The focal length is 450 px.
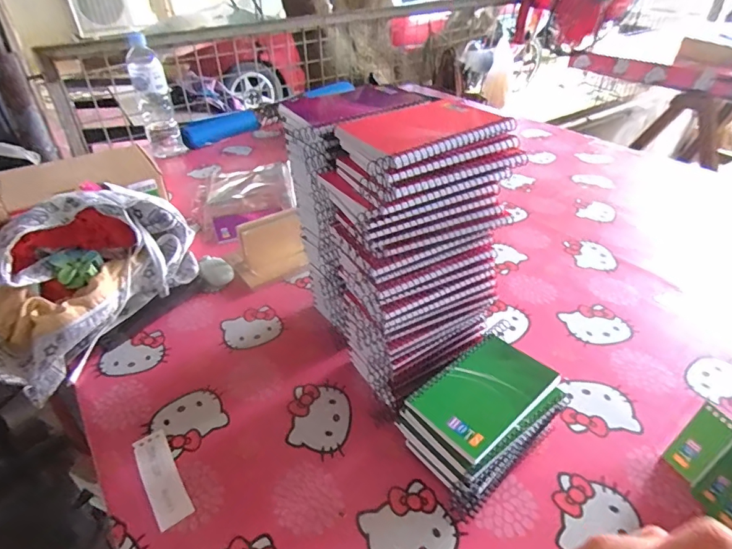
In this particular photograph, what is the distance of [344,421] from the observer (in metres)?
0.486

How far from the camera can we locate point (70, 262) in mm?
588

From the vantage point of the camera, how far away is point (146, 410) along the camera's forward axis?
0.493 meters

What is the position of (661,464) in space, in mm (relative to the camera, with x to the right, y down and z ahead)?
(287, 185, 448)

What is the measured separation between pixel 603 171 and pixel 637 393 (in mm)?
646

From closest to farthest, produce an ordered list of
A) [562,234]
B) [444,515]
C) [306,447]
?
[444,515] → [306,447] → [562,234]

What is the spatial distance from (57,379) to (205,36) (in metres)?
0.973

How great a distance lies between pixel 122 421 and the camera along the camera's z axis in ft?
1.573

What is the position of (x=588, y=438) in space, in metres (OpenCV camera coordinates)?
(0.228, 0.169, 0.470)

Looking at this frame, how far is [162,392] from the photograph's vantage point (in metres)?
0.513

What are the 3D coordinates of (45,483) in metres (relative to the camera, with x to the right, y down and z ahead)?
(-0.884, 0.577, 1.193)

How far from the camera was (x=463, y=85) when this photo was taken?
1.608m

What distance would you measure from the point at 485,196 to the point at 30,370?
54.3 cm

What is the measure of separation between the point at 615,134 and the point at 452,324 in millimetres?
2573

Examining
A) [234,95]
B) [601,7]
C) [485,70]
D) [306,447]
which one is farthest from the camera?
[485,70]

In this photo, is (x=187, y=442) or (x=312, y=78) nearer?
(x=187, y=442)

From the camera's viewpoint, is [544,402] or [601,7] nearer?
[544,402]

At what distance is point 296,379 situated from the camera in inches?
20.88

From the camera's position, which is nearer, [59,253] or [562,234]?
[59,253]

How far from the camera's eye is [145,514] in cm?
40.5

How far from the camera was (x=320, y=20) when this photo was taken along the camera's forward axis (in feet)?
4.455

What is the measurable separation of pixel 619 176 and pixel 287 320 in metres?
0.803

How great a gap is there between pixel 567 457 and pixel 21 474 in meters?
1.435
